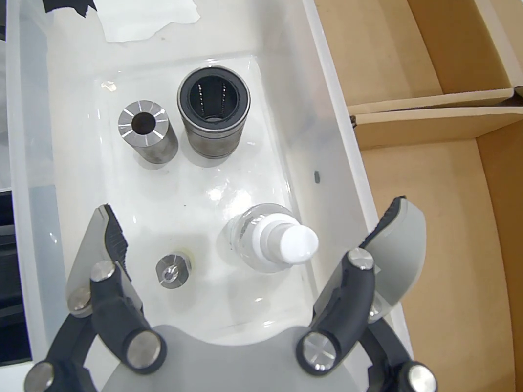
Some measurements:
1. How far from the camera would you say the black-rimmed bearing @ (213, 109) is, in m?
0.211
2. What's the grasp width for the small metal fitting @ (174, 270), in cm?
2.4
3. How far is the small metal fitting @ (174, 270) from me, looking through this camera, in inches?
6.4
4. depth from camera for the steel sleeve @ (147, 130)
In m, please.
0.185
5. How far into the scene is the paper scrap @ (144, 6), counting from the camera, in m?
0.171
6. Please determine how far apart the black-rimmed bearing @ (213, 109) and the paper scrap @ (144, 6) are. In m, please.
0.092
